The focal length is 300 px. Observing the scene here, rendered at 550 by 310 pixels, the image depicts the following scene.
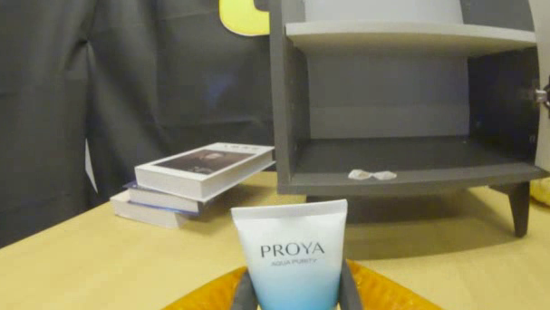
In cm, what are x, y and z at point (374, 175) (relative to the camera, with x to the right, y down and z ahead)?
(5.6, 1.4, 15.7)

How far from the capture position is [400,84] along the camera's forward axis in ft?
0.78

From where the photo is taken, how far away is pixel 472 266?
14.8 cm

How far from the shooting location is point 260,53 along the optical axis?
345 mm

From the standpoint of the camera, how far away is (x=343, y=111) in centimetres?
25.1

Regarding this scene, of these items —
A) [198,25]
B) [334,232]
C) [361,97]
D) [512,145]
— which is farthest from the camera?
[198,25]

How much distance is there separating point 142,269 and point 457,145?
0.26 metres

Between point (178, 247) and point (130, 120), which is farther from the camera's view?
point (130, 120)

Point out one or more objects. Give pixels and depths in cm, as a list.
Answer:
- dark cabinet (387,30): 12.0 cm
- white-to-blue tube (294,285): 10.2 cm
- wooden table (79,266): 16.1 cm
- small white scrap (371,175): 15.8 cm

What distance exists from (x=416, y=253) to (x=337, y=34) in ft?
0.56

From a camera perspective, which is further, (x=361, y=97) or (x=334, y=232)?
(x=361, y=97)

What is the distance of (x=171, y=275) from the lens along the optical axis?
169 mm

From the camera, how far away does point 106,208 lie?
0.27 meters

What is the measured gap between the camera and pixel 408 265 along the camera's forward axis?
166mm

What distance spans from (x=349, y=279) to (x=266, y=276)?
1.29 inches

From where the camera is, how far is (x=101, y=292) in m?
0.14

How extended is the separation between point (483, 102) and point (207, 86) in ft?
1.06

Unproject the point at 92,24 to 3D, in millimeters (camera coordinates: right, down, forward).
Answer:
(-306, -231, 361)
